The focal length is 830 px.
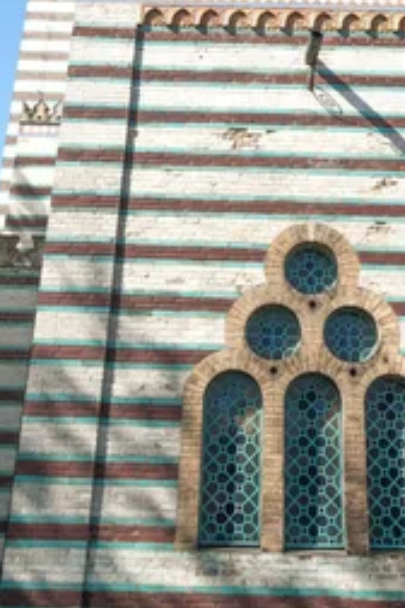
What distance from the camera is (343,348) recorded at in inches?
400

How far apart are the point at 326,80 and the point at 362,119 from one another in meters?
0.72

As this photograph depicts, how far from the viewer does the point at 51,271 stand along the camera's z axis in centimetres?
1017

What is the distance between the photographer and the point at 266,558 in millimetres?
9644

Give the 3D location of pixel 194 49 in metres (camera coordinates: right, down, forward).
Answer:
(-0.12, -3.44, 10.86)

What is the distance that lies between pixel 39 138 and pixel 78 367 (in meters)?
8.12

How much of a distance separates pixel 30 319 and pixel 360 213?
5987mm

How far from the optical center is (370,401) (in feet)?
33.0

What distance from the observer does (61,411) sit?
985 centimetres

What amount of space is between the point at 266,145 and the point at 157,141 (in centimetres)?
141

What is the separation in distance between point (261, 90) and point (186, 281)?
273 cm

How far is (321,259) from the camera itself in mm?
10354

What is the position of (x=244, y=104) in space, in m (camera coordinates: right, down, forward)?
(0.55, -2.61, 10.66)

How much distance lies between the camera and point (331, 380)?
395 inches

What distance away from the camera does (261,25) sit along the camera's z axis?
1084 centimetres

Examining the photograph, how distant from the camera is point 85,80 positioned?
10.7m

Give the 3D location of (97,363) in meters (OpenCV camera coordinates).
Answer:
(-1.20, 0.63, 9.94)

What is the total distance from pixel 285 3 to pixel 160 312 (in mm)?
4543
